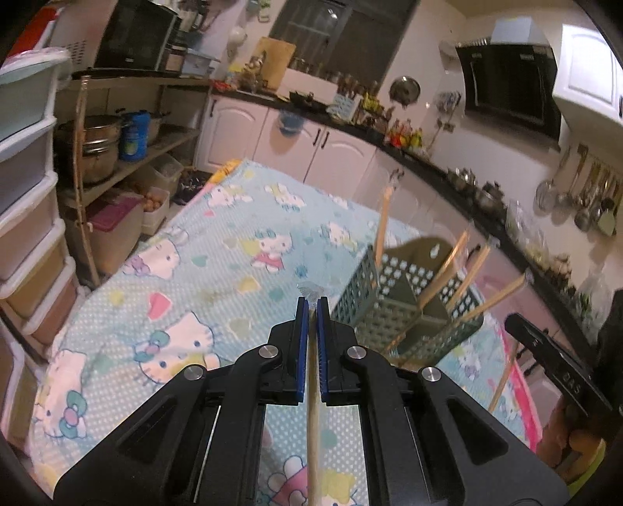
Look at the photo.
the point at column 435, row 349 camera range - 27.5 cm.
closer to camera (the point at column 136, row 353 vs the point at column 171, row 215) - The point at column 136, row 353.
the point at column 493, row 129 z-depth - 115.1 cm.
